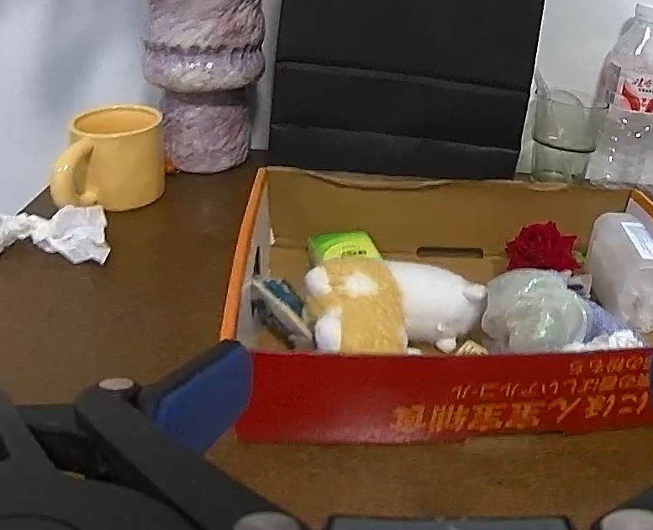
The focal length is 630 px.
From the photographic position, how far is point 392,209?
512 mm

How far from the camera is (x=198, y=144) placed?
0.642m

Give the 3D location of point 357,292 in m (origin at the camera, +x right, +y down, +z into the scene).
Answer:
(0.018, 0.017, 0.380)

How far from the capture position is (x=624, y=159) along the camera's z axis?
0.670 metres

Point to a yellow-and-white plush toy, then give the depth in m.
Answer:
(389, 306), 0.378 m

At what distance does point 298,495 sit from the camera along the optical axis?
1.029ft

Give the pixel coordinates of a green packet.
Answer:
[344,249]

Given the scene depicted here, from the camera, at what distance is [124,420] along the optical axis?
0.296 ft

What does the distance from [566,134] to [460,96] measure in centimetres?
16.6

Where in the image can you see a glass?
(566,133)

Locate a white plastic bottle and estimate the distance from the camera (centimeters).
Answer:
(633, 272), 41.1 centimeters

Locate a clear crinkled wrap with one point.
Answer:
[532, 314]

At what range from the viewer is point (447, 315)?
0.403 metres

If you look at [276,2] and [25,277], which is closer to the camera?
[25,277]

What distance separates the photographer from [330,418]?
1.083 feet

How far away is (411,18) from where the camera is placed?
1.821 feet

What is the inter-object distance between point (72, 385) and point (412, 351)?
220mm

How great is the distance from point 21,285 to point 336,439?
285 millimetres

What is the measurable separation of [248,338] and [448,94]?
0.344 m

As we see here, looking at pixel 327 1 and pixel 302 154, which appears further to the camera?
pixel 302 154

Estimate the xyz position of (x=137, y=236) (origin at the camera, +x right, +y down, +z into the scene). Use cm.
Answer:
(-16.7, -2.2, 53.7)

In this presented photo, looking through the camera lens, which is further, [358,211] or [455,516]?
[358,211]

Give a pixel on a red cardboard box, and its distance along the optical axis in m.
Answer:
[456,406], 0.327 m
